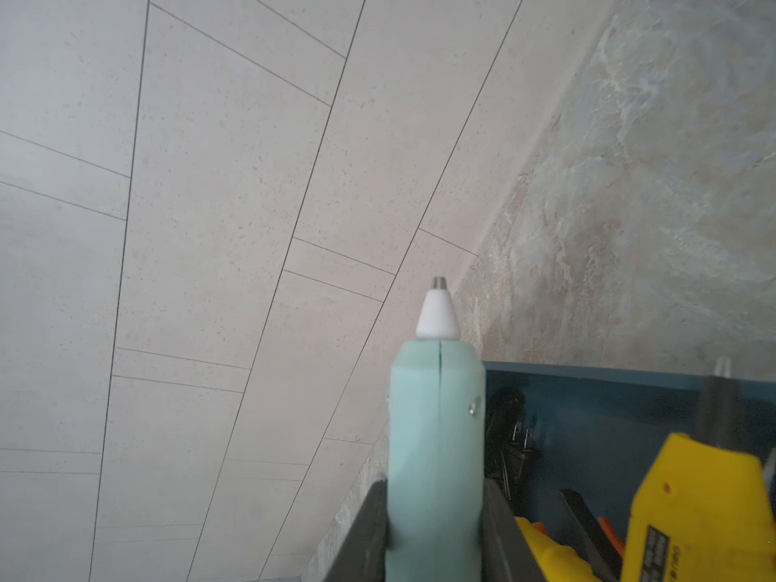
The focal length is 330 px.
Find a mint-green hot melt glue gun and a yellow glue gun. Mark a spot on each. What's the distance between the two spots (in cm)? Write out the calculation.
Mint-green hot melt glue gun: at (437, 413), depth ≈ 7.3 cm
Yellow glue gun: at (696, 503), depth ≈ 9.2 cm
Difference in the image plane ≈ 8.0 cm
Depth difference = 9.2 - 7.3 = 1.9 cm
Straight-line distance = sqrt(difference in the image plane^2 + depth difference^2) = sqrt(8.0^2 + 1.9^2) = 8.2 cm
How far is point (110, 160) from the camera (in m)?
0.261
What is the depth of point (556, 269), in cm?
28.2
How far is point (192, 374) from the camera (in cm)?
38.7
